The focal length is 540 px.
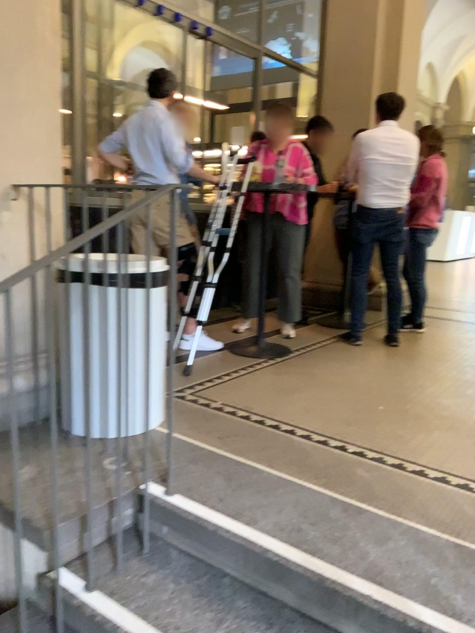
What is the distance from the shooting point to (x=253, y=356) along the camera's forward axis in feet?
11.6

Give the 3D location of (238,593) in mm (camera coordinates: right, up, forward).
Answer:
(3, -802, 1566)

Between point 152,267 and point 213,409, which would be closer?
point 152,267

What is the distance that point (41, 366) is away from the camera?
2.27 metres

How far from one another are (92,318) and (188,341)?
1.34 m

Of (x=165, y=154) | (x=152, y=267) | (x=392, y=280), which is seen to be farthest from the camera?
(x=392, y=280)

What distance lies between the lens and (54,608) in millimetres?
1625

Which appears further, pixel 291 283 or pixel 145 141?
pixel 291 283

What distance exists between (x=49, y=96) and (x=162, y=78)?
137 cm

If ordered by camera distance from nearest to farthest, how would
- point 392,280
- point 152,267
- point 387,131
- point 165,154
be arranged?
point 152,267, point 165,154, point 387,131, point 392,280

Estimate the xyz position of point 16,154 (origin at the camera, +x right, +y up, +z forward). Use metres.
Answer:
(-0.90, 0.66, 2.20)

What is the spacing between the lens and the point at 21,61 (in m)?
2.17

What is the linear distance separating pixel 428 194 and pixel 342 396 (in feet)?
7.45

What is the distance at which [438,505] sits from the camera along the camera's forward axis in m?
1.79

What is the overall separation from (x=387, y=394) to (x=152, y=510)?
1.58m

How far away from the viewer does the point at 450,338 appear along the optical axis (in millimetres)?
4231

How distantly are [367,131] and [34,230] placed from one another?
98.6 inches

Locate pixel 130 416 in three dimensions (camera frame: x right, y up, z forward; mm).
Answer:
(-440, -411, 2215)

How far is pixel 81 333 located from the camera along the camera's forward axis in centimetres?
213

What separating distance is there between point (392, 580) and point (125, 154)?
2979 millimetres

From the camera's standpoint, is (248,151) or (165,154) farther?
(248,151)

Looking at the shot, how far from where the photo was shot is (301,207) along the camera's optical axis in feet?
12.3

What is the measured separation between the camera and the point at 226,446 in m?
2.17
